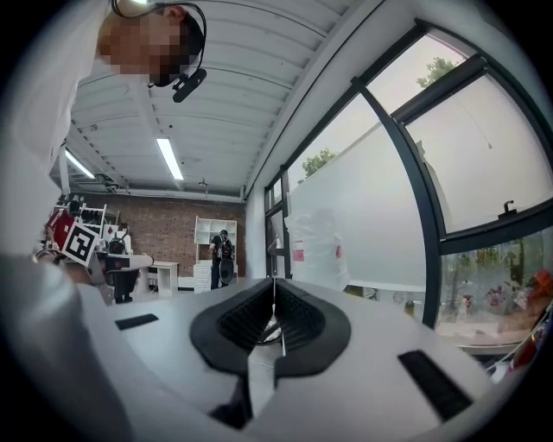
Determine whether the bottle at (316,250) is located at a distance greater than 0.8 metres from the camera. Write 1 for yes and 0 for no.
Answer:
0
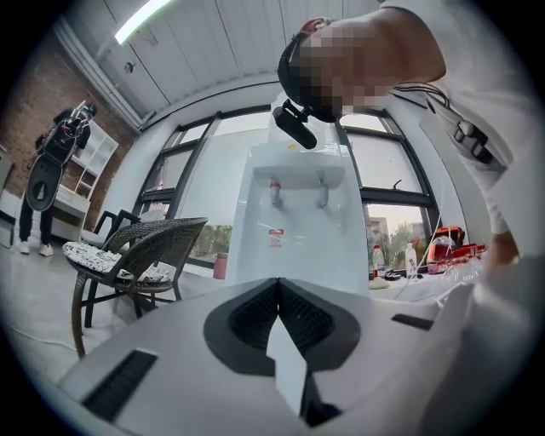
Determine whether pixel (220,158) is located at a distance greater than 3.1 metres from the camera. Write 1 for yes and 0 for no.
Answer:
0
